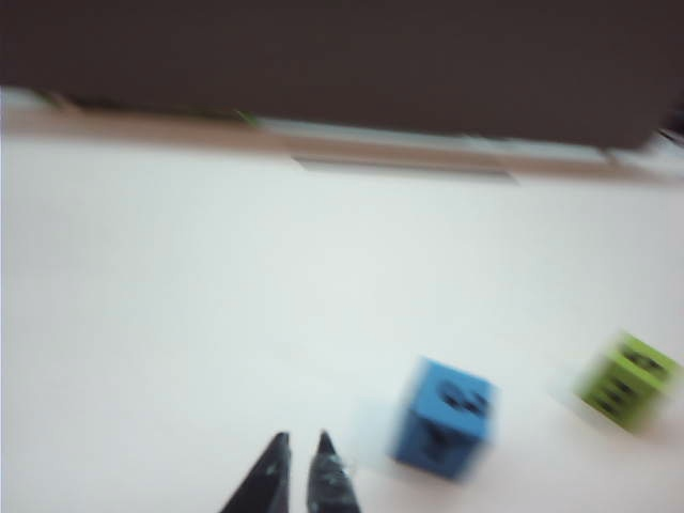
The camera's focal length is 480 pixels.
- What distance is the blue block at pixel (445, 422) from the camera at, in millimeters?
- Its depth is about 306 millimeters.
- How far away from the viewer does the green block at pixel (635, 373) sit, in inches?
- That's 15.2 inches.
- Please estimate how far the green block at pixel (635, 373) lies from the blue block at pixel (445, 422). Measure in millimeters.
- The distance is about 185 millimeters.
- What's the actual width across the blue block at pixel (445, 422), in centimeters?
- I'd say 5.0 centimeters.
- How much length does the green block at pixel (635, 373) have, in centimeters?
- It's 6.9 centimeters long.
